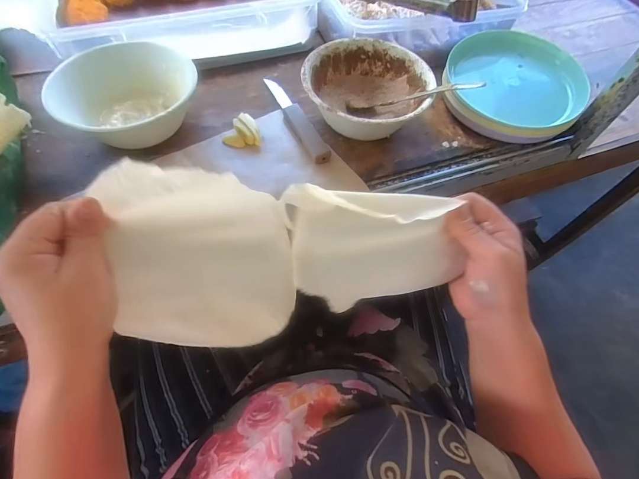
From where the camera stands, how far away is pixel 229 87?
1.575 feet

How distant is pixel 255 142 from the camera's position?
424 mm

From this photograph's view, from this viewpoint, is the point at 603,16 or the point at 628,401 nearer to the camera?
the point at 603,16

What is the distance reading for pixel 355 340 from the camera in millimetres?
555

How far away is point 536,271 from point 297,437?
53.04 inches

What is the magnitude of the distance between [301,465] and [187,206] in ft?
0.67

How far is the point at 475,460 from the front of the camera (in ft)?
0.76

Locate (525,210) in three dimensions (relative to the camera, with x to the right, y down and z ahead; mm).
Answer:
(706, -101, 1193)

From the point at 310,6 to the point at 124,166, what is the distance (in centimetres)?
38.6

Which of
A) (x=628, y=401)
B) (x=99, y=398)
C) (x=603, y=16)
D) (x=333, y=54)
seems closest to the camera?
(x=99, y=398)

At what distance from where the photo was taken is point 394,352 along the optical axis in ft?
1.71

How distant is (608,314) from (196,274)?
4.824ft

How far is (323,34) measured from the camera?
1.804 feet

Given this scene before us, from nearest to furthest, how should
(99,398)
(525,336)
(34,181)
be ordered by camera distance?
1. (99,398)
2. (525,336)
3. (34,181)

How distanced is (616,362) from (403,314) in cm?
101.8

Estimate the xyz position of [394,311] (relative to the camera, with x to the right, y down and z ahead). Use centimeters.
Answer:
(12.8, 12.2, 59.2)

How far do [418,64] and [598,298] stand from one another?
1266 mm

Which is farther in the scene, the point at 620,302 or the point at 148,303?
the point at 620,302

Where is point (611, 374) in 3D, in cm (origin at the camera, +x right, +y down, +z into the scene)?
(90.4, 41.8, 107.5)

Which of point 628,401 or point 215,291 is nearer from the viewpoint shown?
point 215,291

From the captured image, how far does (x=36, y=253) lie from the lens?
217 mm

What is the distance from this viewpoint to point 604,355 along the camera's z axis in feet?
3.75

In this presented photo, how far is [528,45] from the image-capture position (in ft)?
1.56
